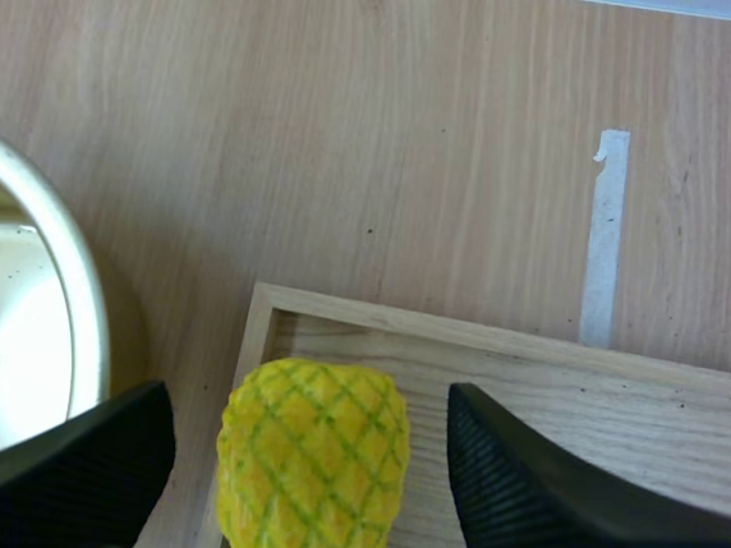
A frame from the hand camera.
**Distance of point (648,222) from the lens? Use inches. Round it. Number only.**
8

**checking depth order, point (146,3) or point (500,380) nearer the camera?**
point (500,380)

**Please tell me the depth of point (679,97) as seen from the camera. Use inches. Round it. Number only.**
8

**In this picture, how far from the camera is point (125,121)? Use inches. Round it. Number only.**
8

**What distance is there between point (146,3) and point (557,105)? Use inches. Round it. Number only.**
7

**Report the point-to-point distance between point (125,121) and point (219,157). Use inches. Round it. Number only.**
2

